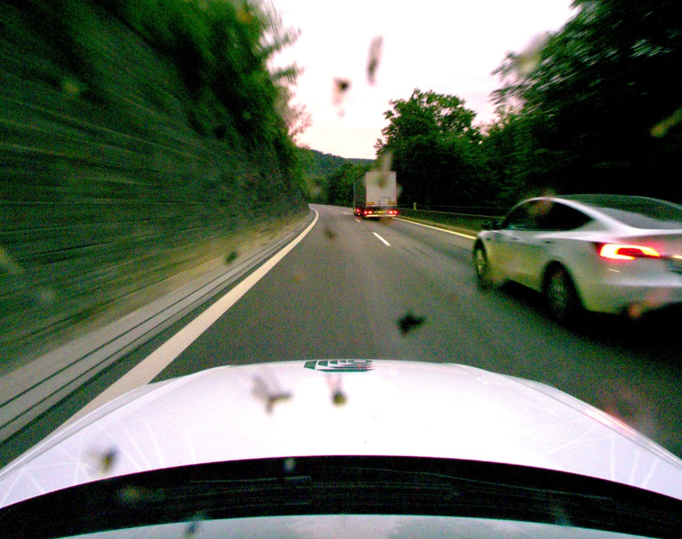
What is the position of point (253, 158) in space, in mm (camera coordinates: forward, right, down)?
(17049, -3718, -4619)

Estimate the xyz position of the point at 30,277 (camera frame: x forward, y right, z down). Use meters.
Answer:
(4.14, -3.07, 0.06)

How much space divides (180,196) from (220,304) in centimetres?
307

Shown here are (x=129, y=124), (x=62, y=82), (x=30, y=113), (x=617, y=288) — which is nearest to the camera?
(x=617, y=288)

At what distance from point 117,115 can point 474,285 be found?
6.68 meters

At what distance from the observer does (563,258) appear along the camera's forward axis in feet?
17.0

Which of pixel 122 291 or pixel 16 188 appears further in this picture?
pixel 122 291

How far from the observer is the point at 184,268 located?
25.8 feet

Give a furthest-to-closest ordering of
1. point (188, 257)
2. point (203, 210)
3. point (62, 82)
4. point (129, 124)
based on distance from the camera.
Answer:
point (203, 210), point (188, 257), point (129, 124), point (62, 82)

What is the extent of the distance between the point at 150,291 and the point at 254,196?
31.7 ft

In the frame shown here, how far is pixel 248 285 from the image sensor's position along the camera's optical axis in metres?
7.88

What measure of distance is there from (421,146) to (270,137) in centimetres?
2599

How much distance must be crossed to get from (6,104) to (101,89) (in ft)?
7.04

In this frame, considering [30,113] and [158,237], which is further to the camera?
[158,237]

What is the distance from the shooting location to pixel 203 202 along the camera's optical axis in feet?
31.7

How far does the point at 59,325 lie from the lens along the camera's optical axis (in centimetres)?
443

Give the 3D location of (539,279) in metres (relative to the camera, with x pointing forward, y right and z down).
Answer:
(5.90, 2.71, 0.11)

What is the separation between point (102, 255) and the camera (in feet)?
17.6

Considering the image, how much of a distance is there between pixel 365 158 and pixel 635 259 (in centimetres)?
2907

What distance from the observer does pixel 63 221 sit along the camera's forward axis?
4.76 metres

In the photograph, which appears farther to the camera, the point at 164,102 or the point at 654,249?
the point at 164,102

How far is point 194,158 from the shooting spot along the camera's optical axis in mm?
9567

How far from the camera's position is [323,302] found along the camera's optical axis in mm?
6546
